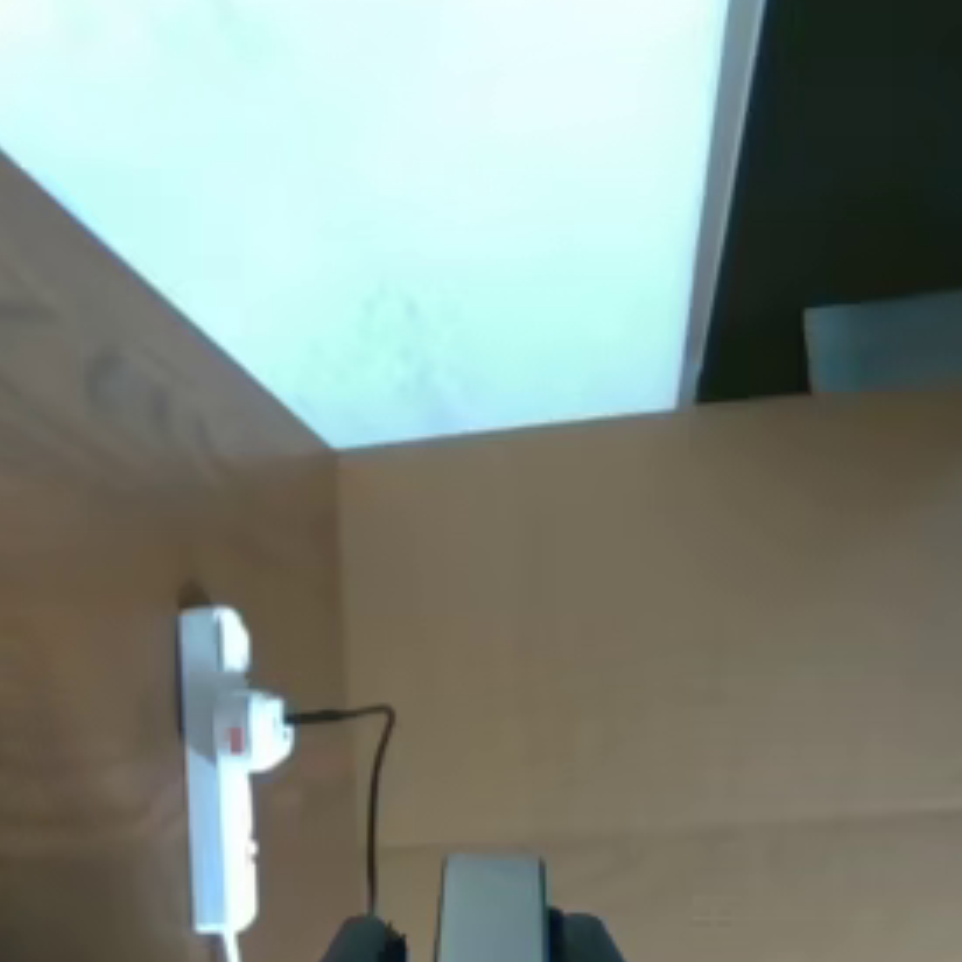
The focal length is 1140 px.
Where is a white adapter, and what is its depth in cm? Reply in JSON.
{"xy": [239, 736], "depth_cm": 70.9}
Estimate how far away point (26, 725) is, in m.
0.538
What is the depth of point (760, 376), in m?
1.088
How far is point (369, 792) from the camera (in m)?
1.128
